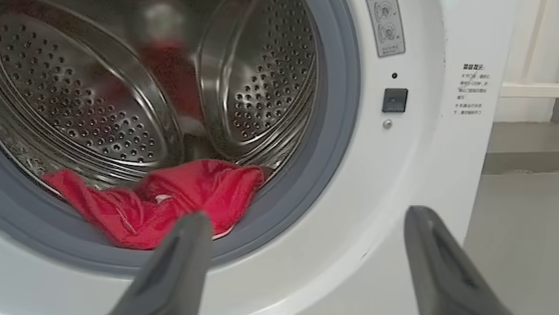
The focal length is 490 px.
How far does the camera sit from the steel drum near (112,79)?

Roughly 72.4 cm

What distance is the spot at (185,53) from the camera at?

Roughly 71.3 cm

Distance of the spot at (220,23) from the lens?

Roughly 70.5 cm

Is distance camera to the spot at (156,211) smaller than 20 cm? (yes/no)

No

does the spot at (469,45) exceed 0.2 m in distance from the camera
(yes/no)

Yes

